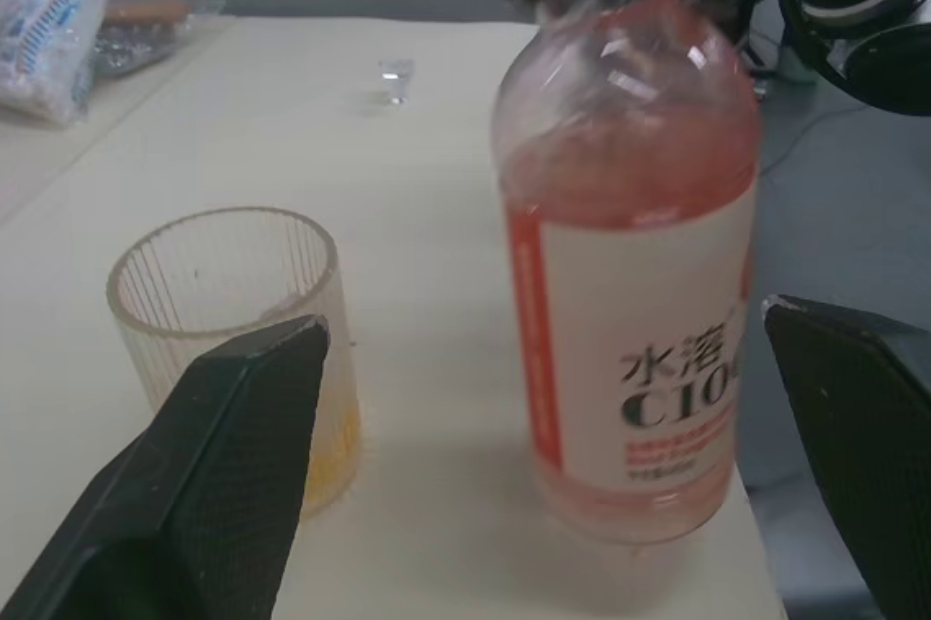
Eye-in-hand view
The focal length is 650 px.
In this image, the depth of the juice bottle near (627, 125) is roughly 13.8 cm.
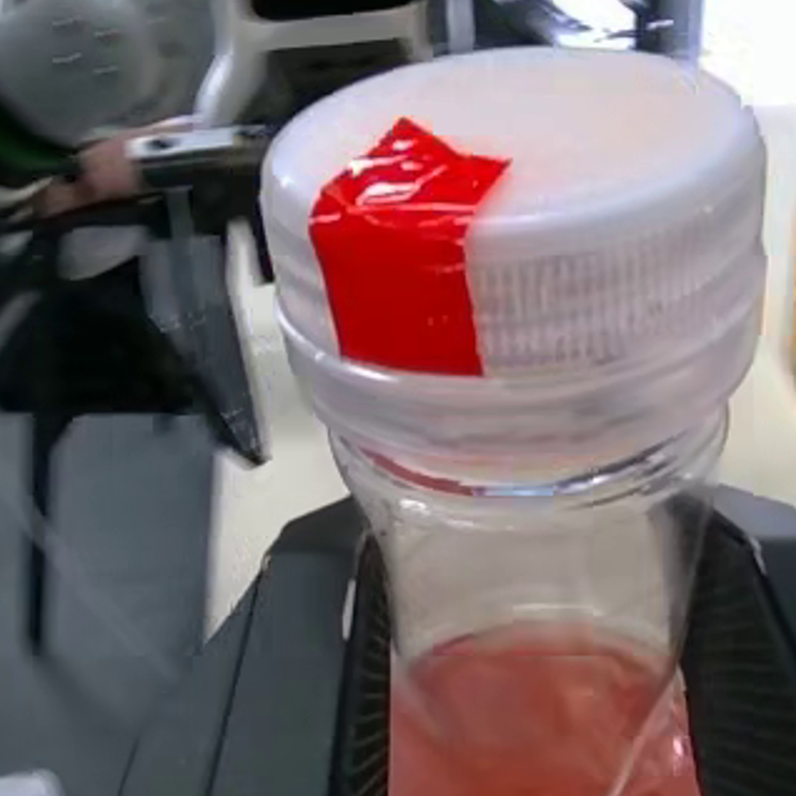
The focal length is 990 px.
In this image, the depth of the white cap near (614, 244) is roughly 6.2 cm.
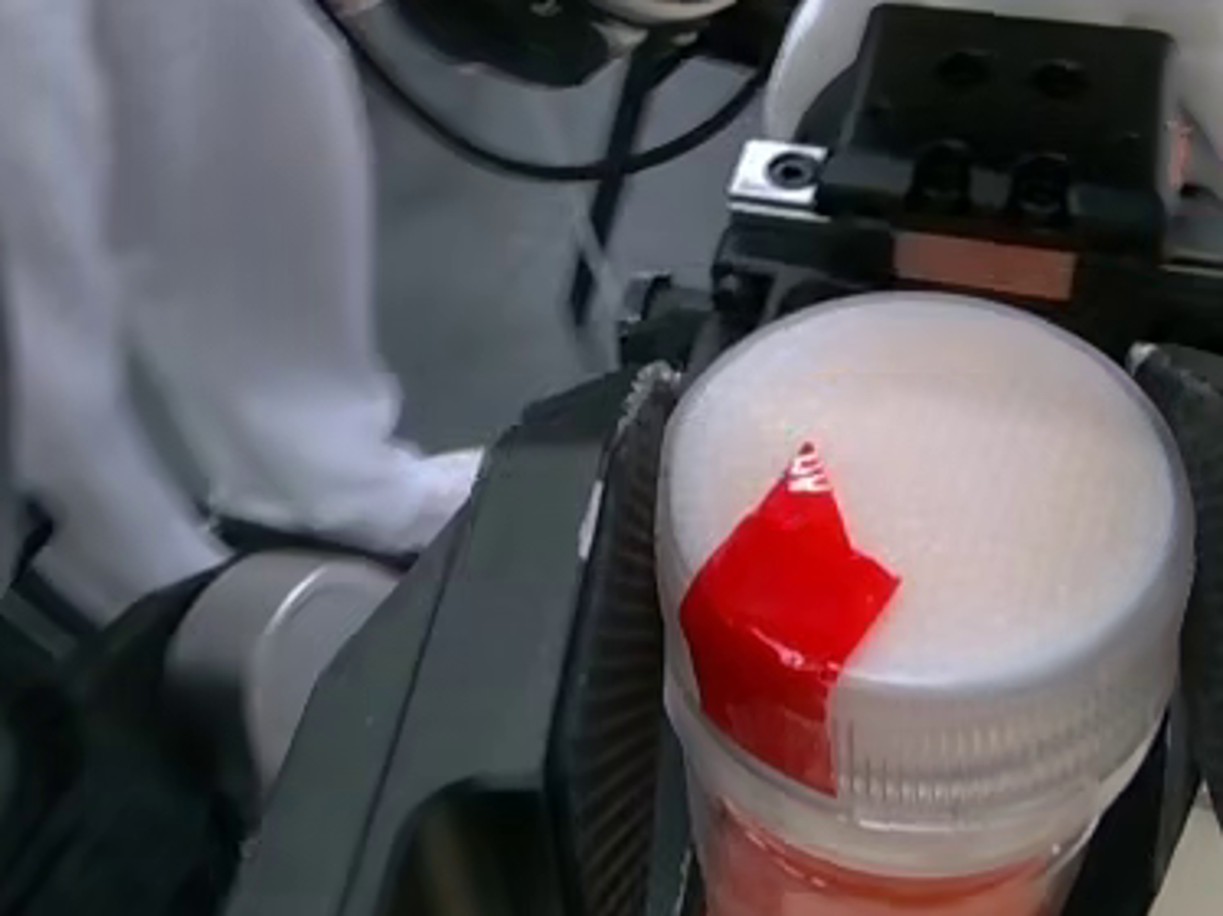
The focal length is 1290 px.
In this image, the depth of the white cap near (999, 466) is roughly 8.6 cm.
